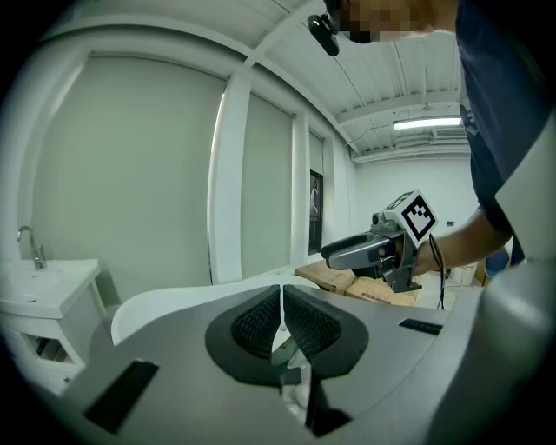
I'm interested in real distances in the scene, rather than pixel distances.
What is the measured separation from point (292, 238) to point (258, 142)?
1.138 meters

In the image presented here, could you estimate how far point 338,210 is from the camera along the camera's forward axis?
2046 millimetres

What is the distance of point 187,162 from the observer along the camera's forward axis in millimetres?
812

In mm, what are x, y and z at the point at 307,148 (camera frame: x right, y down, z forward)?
(356, -903, 1464)

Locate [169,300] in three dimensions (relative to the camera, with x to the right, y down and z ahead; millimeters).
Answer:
(-624, 450, 556)

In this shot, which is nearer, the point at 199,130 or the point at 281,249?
the point at 199,130

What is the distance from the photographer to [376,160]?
7.747ft

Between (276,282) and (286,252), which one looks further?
(286,252)

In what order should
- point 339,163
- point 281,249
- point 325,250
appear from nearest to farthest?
point 325,250, point 281,249, point 339,163

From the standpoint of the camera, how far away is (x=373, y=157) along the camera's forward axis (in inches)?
89.05

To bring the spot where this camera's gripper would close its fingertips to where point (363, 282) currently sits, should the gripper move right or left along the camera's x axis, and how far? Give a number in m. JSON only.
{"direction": "right", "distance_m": 0.776}

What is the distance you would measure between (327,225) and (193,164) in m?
1.956

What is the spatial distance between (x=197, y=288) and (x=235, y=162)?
0.941m

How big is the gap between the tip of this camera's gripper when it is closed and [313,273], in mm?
1107

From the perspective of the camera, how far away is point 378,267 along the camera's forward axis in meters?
0.187

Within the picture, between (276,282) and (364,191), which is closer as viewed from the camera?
(276,282)

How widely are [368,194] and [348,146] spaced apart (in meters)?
1.151

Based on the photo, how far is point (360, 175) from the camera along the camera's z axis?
2701 mm

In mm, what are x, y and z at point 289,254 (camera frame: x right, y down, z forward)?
(135, 405, 1606)

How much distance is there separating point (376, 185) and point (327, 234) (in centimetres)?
174.7

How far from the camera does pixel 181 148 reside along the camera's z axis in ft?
2.493

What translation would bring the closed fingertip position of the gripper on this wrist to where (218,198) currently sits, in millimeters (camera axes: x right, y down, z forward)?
(-438, -219, 771)

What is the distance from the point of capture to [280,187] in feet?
4.711

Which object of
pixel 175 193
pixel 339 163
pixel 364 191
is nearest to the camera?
pixel 175 193

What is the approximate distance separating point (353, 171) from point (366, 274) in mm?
3010

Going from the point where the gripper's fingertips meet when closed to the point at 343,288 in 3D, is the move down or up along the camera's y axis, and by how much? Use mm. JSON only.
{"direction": "down", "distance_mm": 476}

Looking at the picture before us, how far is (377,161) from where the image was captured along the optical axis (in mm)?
2370
